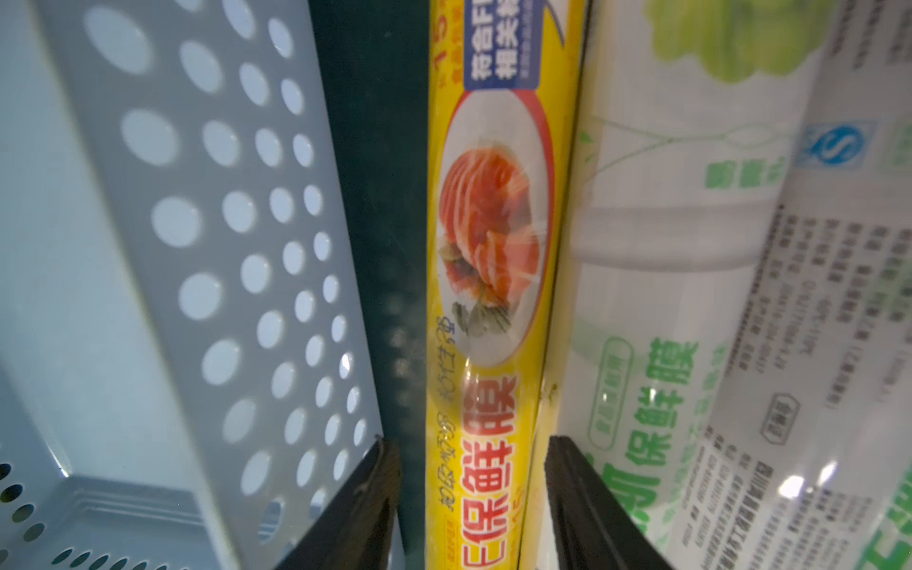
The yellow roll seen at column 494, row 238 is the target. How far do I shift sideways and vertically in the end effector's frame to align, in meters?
0.008 meters to the right, 0.060 meters up
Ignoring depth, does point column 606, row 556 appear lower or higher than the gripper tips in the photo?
lower
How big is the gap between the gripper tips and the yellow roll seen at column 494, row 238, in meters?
around 0.062 meters
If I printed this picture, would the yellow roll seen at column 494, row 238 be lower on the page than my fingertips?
no
